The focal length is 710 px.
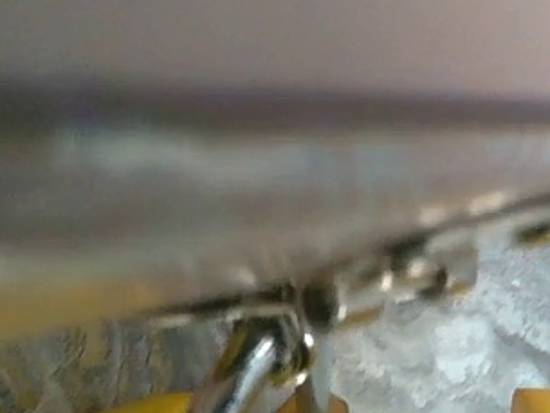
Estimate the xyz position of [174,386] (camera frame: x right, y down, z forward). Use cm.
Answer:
(-1.5, 2.8, 11.4)

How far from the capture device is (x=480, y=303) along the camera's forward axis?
17.2 centimetres

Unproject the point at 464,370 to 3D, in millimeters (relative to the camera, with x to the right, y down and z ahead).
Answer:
(44, 37, 161)

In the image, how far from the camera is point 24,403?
0.099m

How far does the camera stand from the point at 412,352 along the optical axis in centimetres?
15.1

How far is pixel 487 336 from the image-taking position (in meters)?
0.170

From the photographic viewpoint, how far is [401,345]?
14.9cm

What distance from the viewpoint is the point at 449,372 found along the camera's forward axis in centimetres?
15.8

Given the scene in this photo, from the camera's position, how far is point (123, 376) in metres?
0.108

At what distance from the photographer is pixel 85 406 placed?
0.104 meters

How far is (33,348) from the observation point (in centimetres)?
10.1
